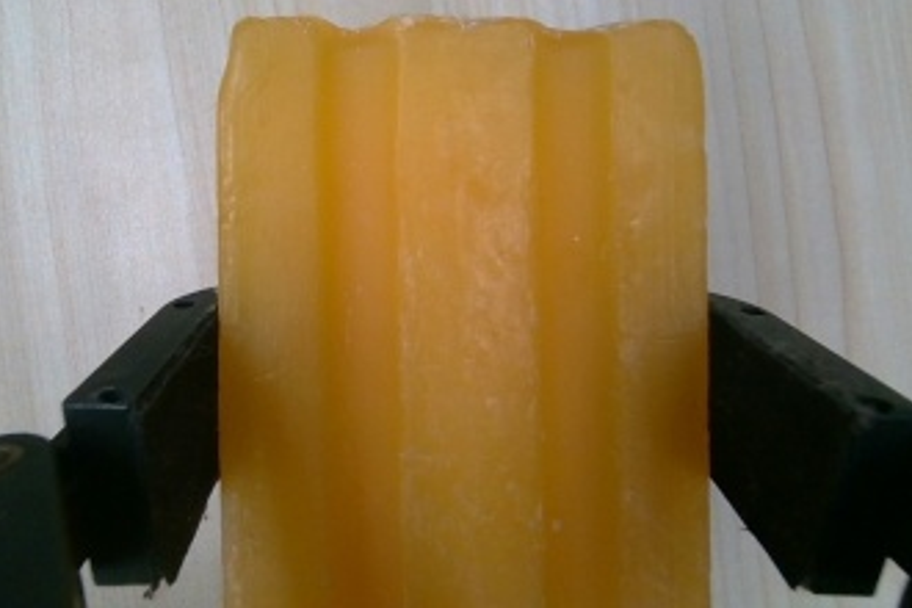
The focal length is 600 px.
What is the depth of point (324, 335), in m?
0.078
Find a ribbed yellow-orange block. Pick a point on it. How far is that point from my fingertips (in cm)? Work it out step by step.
Where the fingertips would meet: at (444, 311), depth ≈ 11.2 cm
Ribbed yellow-orange block: at (465, 283), depth ≈ 7.7 cm
Ahead = object depth - fingertip depth = 7.7 - 11.2 = -3.5 cm
Right of the fingertips ≈ 0.0 cm
Down from the fingertips ≈ -0.6 cm
Distance = √(ahead² + right² + down²) = √((-3.5)² + 0.0² + (-0.6)²) = 3.6 cm
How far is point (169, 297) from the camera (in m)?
0.169
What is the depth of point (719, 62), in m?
0.171
